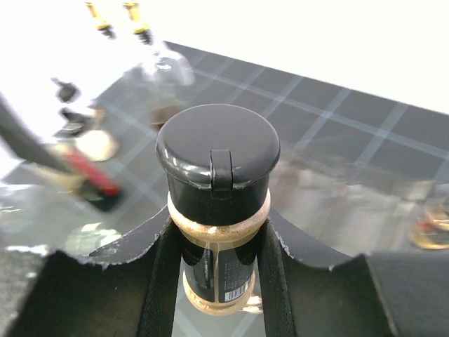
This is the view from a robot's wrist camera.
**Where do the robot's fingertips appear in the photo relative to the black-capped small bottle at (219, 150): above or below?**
below

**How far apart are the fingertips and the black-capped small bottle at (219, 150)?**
6.8 cm

